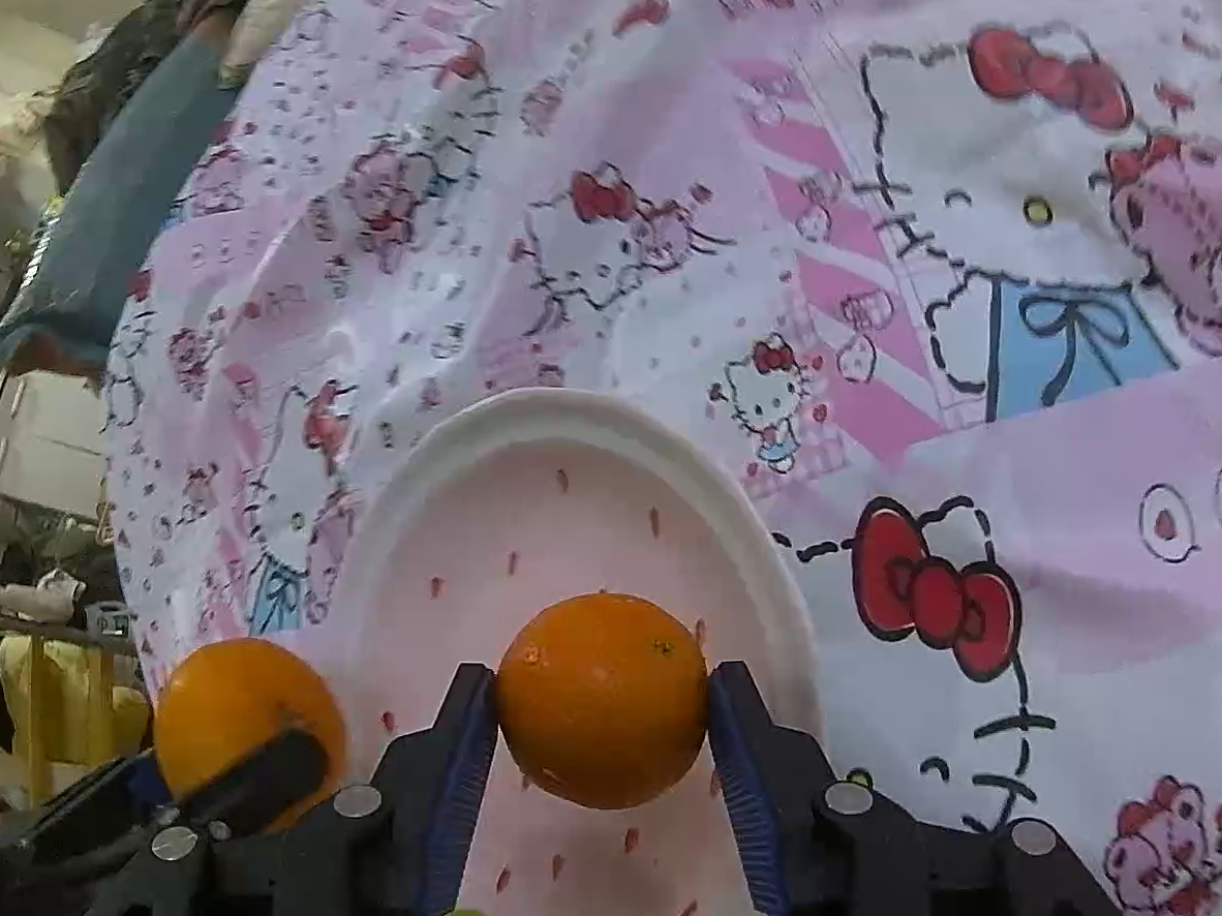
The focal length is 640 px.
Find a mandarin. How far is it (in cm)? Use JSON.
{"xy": [601, 689], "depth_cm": 10.5}
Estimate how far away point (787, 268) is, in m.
0.172
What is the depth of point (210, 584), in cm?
32.1
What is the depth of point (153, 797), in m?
0.157
